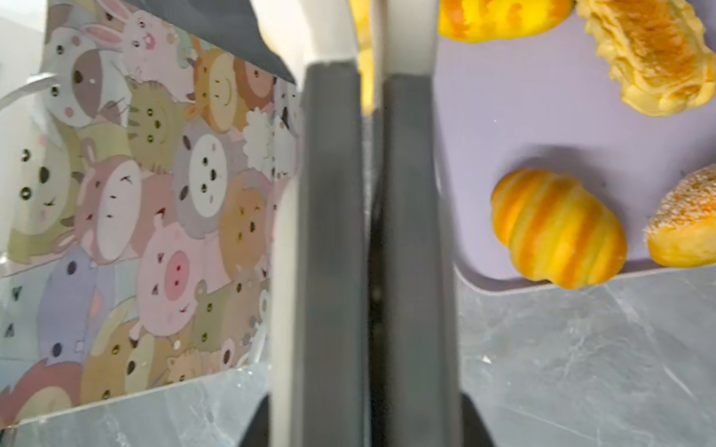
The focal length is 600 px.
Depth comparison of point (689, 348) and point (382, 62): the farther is point (689, 348).
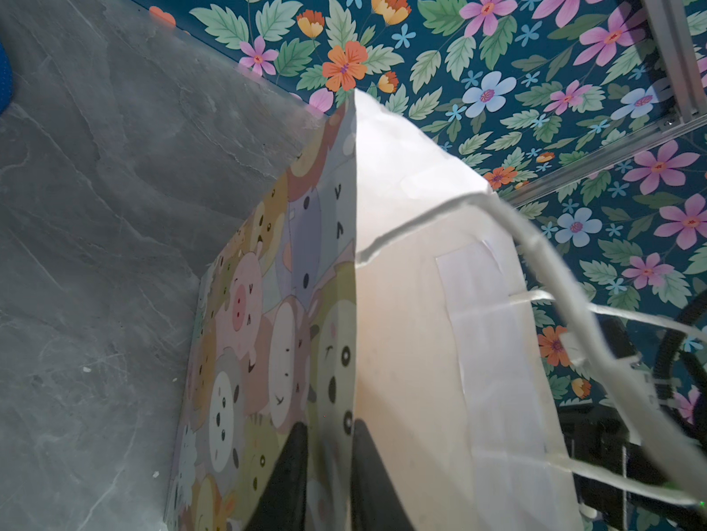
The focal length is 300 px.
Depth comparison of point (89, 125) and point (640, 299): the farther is point (640, 299).
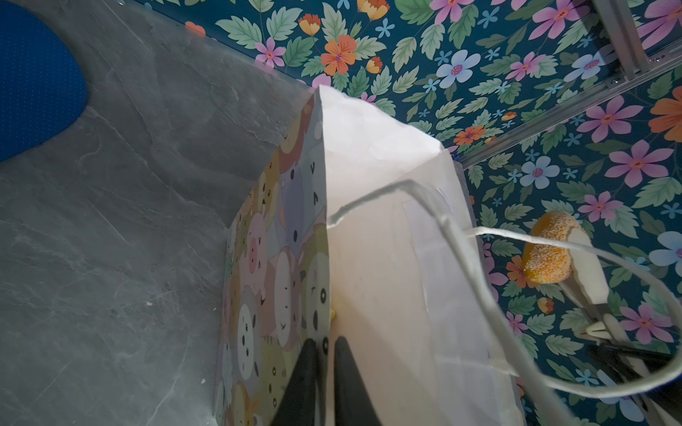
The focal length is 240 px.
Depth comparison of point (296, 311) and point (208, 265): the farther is point (208, 265).
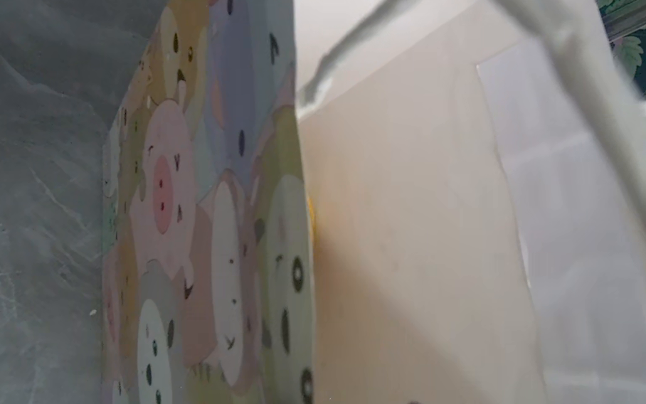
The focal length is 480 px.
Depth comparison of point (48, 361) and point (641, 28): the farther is point (641, 28).
